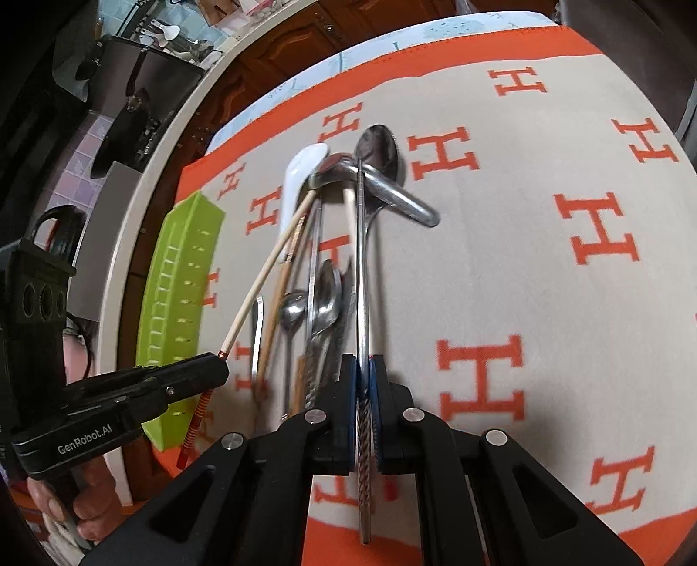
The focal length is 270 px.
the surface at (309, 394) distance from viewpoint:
15.6 centimetres
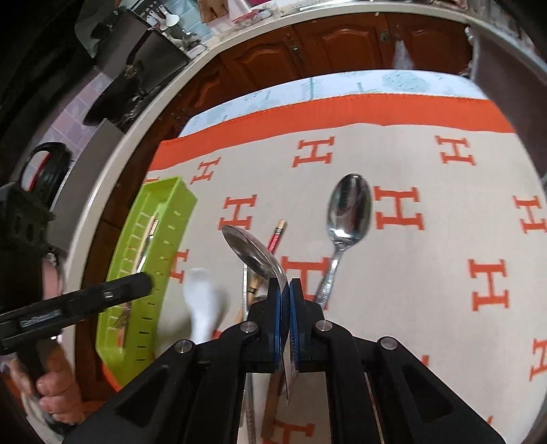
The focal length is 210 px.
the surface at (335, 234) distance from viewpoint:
17.1 centimetres
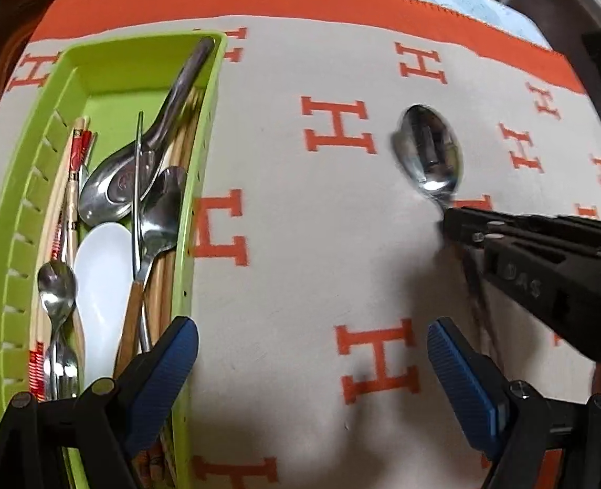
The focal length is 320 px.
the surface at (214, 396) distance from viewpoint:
15.3 centimetres
